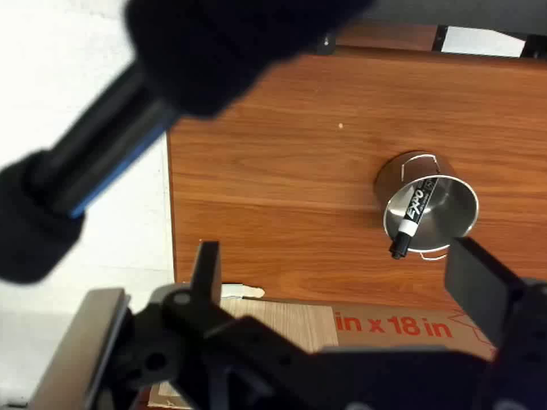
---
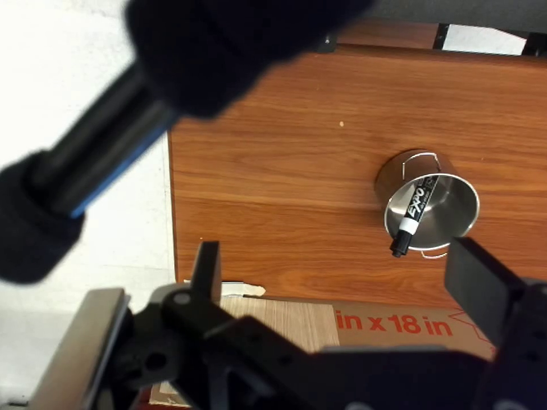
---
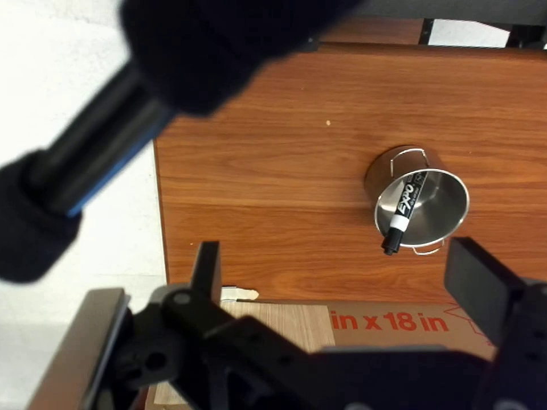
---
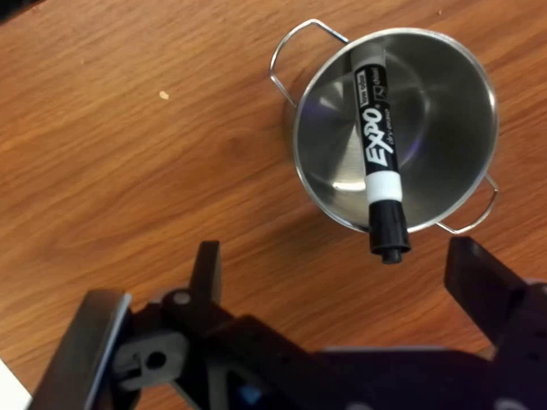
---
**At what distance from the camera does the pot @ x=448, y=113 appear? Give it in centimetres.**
23.5

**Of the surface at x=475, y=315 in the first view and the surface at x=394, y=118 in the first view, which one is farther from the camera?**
surface at x=394, y=118 in the first view

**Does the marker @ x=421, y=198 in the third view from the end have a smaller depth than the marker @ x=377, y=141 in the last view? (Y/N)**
N

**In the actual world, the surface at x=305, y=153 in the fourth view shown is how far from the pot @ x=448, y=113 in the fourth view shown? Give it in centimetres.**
8.2

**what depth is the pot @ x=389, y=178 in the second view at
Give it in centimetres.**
46.8

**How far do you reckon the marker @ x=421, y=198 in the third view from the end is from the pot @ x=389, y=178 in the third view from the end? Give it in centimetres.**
4.0

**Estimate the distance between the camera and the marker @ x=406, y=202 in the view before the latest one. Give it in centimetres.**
45.6

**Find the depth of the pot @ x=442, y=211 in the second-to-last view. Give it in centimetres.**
48.6

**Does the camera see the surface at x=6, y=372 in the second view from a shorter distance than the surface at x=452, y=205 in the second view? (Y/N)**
N

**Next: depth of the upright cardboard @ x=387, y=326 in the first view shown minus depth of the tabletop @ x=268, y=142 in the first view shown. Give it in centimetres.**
12.6

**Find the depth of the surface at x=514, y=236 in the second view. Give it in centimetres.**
55.4

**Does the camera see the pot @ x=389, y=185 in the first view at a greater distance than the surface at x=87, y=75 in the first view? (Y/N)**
N

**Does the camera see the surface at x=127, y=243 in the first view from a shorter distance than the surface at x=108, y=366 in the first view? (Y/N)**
N

